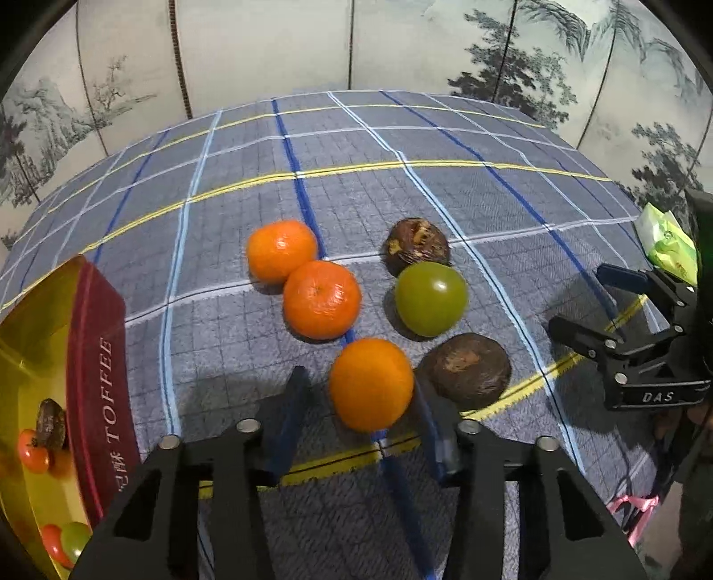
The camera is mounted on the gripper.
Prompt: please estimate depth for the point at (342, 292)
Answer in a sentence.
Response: In this image, the depth of the point at (342, 292) is roughly 12.1 centimeters.

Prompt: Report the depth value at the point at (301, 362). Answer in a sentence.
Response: Seen from the camera, the point at (301, 362) lies at a depth of 12.9 centimeters.

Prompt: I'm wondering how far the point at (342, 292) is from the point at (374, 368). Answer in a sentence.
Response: The vector from the point at (374, 368) to the point at (342, 292) has a length of 3.9 centimeters.

